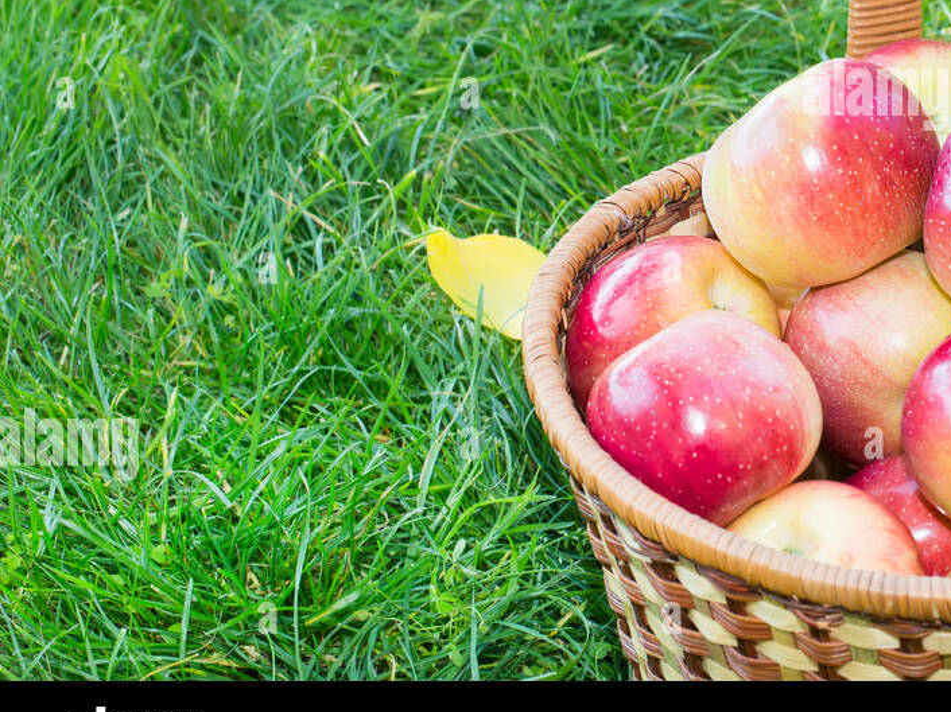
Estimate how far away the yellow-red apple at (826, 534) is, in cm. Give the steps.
Edge pixels: (728, 526), (921, 565)
Physical size ≈ 6.2 cm
Apparent size = sqrt((921 - 728)^2 + (565 - 526)^2) = 197 px
Focal length ≈ 3620 px
Depth = focal length * physical size / apparent size = 3620 * 6.2 / 197 = 113.9 cm
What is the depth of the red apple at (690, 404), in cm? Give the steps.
Edge pixels: (640, 342), (785, 486)
Physical size ≈ 6.5 cm
Apparent size = sqrt((785 - 640)^2 + (486 - 342)^2) = 204 px
Depth = focal length * physical size / apparent size = 3620 * 6.5 / 204 = 115.3 cm
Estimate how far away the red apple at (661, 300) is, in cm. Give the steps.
Edge pixels: (566, 371), (771, 294)
Physical size ≈ 7.3 cm
Apparent size = sqrt((771 - 566)^2 + (371 - 294)^2) = 219 px
Depth = focal length * physical size / apparent size = 3620 * 7.3 / 219 = 120.7 cm
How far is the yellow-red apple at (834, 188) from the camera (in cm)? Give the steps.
Edge pixels: (720, 242), (926, 116)
Physical size ≈ 8.0 cm
Apparent size = sqrt((926 - 720)^2 + (242 - 116)^2) = 241 px
Depth = focal length * physical size / apparent size = 3620 * 8.0 / 241 = 120.2 cm
